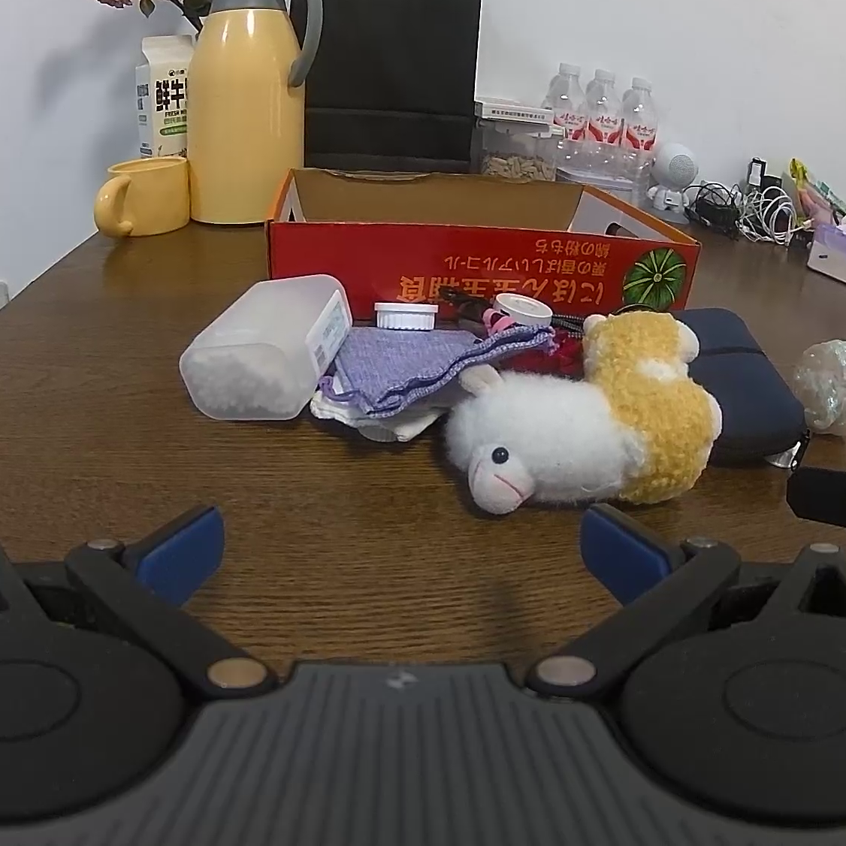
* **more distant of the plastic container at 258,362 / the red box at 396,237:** The red box.
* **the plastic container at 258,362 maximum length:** 9.9 centimeters.
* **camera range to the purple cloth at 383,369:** 28.4 centimeters.
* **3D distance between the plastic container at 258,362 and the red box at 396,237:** 14.7 centimeters.
